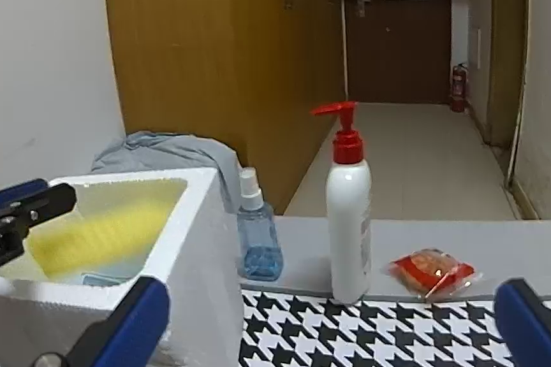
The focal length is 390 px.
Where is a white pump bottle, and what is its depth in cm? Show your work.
Pixel: (349, 225)
Edges: (325, 205), (371, 200)
Size in the image = sqrt((371 - 325)^2 + (205 - 200)^2) = 46 px
True size ≈ 4.1 cm
Distance from the camera = focal length * true size / size in the image = 390 * 4.1 / 46 = 34.8 cm
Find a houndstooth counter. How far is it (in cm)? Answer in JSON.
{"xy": [381, 346], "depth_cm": 32.9}
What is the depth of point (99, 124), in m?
1.39
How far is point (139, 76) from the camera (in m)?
1.45
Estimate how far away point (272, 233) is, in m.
0.42
